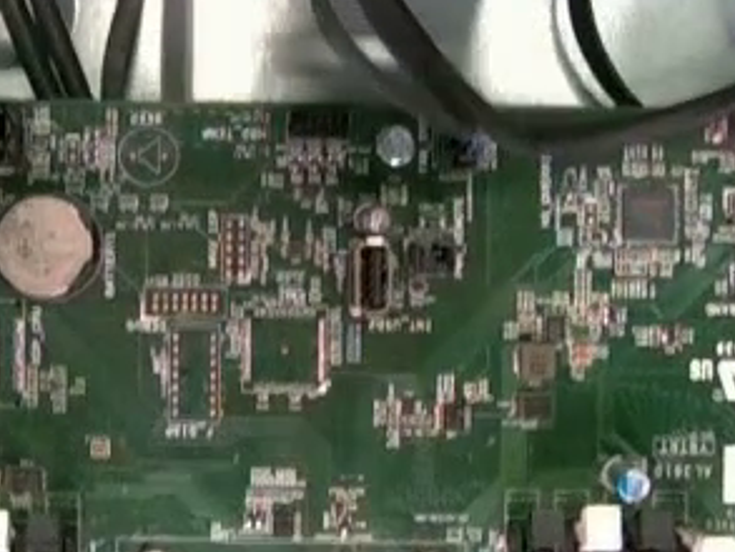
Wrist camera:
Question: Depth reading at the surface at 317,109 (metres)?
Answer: 0.202

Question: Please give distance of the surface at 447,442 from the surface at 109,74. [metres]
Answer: 0.106

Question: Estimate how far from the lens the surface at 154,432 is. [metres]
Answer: 0.200

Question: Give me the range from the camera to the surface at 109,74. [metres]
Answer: 0.210

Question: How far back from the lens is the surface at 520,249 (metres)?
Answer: 0.209

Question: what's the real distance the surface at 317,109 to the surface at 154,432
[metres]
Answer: 0.074

